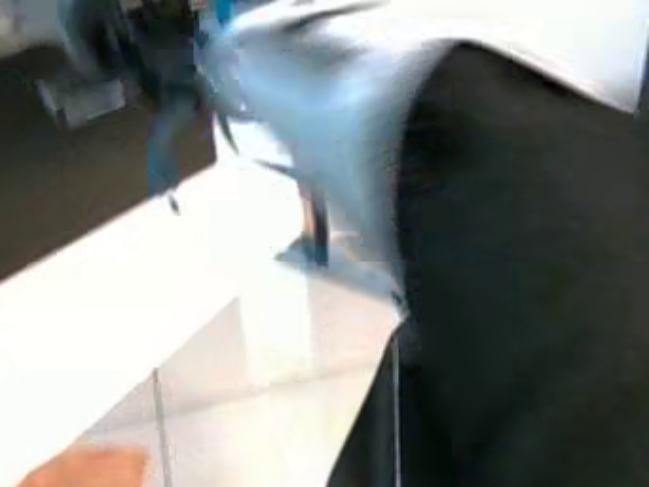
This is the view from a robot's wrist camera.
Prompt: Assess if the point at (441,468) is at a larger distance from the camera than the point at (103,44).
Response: No

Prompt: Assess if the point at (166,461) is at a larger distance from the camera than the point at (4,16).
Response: Yes

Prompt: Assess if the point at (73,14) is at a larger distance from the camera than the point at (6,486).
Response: No

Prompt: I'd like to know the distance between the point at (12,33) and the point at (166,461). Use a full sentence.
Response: The 3D distance between the point at (12,33) and the point at (166,461) comes to 920 mm.

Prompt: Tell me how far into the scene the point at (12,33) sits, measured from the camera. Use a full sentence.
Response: The distance between the lens and the point at (12,33) is 448 mm.

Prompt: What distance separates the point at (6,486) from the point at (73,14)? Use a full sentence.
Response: Going straight from the point at (6,486) to the point at (73,14) covers 1026 mm.

